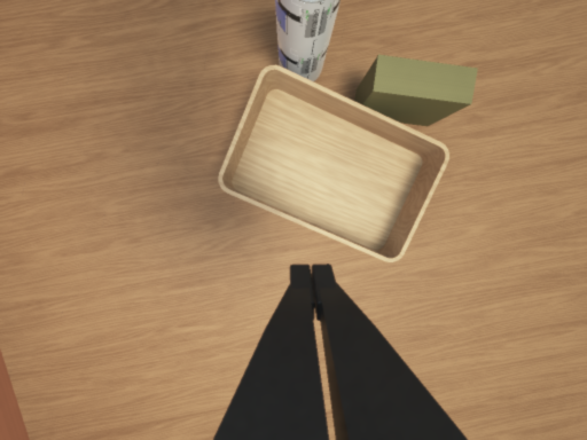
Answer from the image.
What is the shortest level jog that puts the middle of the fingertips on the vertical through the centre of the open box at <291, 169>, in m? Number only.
0.081
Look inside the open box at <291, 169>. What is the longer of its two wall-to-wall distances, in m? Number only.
0.213
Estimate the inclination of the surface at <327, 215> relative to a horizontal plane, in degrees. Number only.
0
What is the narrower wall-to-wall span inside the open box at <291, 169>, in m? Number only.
0.133
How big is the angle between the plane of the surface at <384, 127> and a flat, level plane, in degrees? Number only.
89
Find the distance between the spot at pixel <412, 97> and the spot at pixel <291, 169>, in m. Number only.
0.146
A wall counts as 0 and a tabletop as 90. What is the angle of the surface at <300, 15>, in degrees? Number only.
0
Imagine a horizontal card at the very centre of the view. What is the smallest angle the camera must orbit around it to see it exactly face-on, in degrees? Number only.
5
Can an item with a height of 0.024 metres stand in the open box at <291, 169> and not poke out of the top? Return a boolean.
True
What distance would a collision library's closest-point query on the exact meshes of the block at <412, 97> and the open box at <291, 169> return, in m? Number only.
0.005
